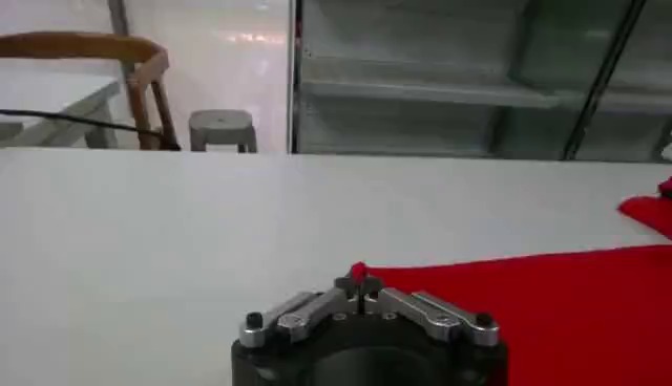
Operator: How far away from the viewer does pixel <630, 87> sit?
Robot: about 113.5 cm
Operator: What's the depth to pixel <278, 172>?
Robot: about 38.0 cm
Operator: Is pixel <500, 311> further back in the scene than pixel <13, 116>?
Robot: nope
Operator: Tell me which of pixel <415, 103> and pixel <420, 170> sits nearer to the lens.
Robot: pixel <420, 170>
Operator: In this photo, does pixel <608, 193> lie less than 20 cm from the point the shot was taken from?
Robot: nope
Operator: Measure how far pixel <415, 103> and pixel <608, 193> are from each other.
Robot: about 114.3 cm
